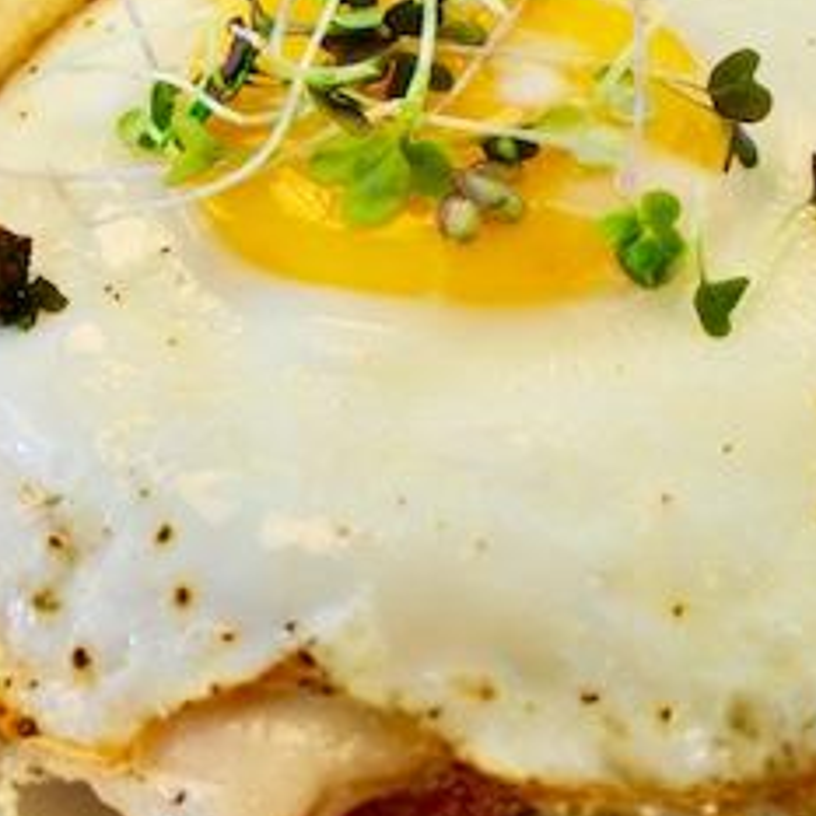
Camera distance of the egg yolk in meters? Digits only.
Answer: 0.279
